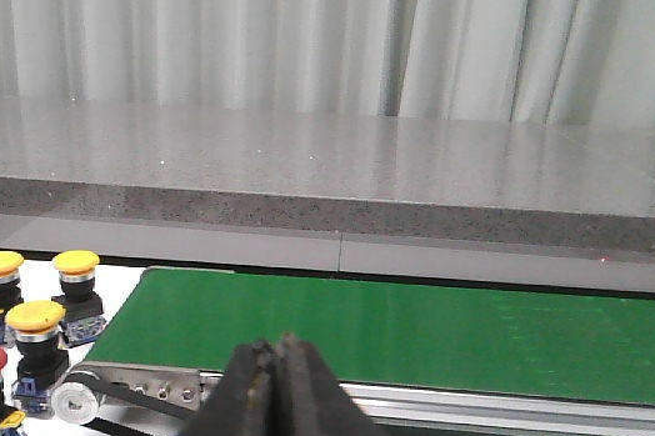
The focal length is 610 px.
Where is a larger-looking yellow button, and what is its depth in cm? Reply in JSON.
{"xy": [75, 262], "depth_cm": 51.6}
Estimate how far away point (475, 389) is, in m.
0.362
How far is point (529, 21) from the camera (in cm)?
115.0
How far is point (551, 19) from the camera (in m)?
1.121
